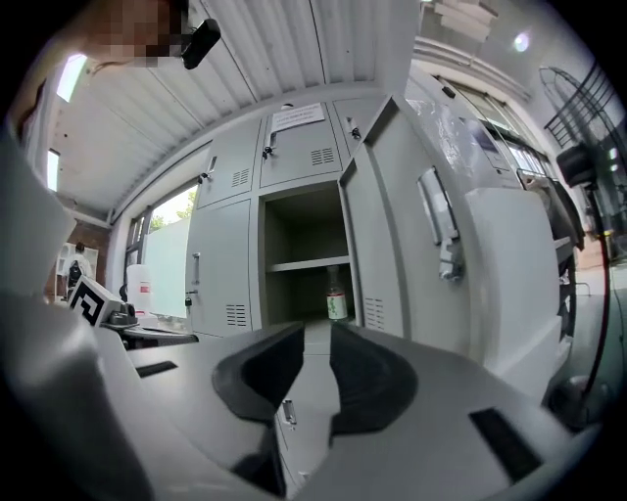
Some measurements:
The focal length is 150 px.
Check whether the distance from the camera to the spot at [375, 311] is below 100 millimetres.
no
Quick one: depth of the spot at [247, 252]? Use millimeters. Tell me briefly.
Estimated at 394 millimetres.
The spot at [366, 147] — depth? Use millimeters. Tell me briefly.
Estimated at 251 millimetres.
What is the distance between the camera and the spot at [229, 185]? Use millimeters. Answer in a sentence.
I'd estimate 460 millimetres.
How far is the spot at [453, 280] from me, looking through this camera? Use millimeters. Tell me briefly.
Approximately 123 millimetres.
